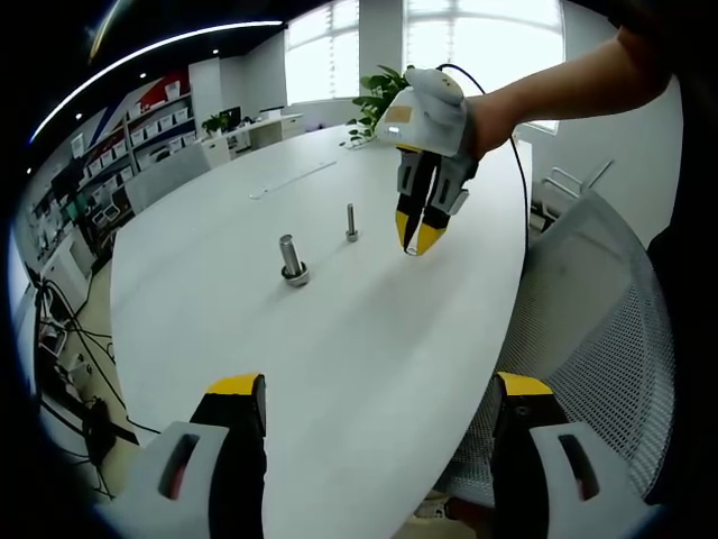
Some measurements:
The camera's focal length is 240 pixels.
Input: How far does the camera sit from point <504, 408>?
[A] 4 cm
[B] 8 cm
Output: B
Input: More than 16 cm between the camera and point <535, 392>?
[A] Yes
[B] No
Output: B
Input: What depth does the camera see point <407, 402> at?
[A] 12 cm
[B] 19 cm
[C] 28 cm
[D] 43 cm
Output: B
